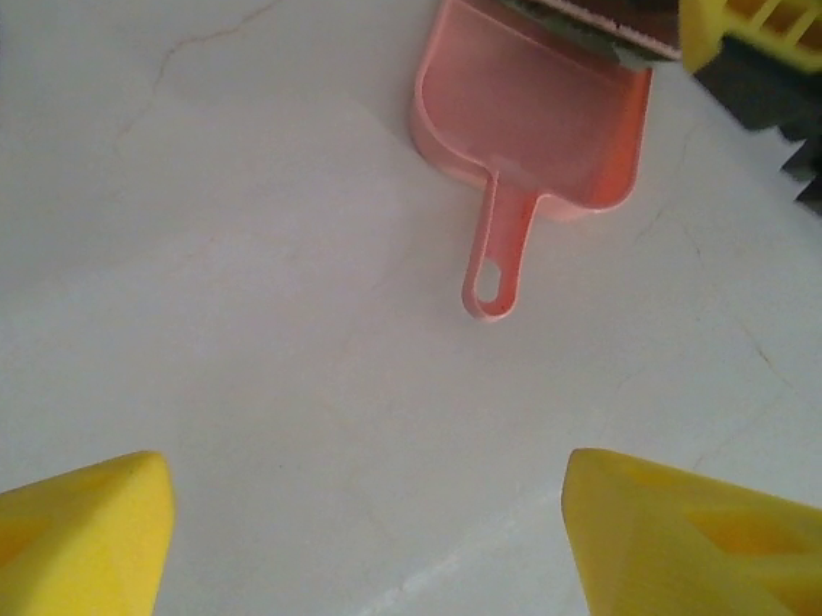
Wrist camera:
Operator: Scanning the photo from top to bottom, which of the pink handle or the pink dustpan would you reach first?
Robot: The pink dustpan
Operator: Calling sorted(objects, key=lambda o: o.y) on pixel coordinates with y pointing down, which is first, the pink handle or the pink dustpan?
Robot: The pink dustpan
